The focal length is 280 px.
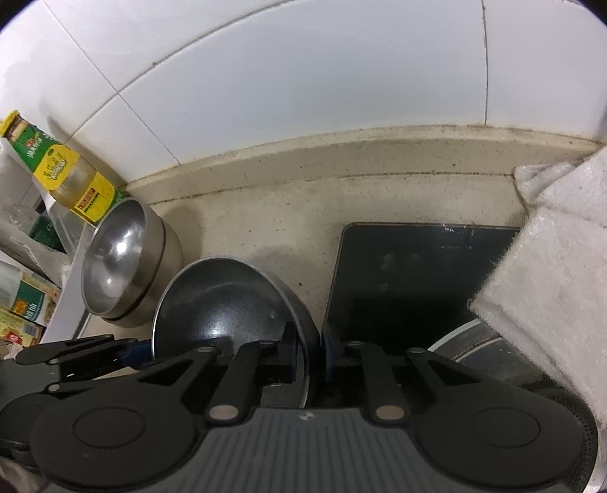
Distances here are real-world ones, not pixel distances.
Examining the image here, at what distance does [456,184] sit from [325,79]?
139mm

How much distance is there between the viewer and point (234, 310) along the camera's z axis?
169 mm

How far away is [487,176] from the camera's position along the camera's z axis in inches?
8.09

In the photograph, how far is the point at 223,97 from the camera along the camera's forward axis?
0.699 feet

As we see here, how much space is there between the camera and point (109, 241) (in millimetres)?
255

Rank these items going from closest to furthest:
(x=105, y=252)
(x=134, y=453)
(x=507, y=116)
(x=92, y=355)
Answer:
(x=134, y=453) < (x=92, y=355) < (x=507, y=116) < (x=105, y=252)

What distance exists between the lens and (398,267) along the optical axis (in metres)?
0.20

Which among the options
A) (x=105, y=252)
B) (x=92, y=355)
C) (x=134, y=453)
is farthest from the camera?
(x=105, y=252)

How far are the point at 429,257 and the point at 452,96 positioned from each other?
0.13 meters

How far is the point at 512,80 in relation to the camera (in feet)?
0.43

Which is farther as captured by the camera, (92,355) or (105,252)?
(105,252)

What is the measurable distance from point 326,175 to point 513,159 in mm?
177

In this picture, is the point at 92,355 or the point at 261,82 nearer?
the point at 92,355

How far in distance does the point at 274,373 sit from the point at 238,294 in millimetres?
79

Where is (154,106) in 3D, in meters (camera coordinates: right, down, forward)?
(-0.157, -0.162, 0.227)

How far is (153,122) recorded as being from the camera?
24.7 centimetres

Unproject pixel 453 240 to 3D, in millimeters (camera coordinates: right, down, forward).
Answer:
(108, -18, 188)

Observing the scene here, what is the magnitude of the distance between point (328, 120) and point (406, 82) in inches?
2.99

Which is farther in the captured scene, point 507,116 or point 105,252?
point 105,252

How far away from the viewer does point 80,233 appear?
1.069ft

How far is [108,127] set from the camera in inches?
10.03

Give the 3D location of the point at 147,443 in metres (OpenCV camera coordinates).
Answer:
(-0.031, 0.035, 0.040)

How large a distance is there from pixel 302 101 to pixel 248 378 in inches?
8.50
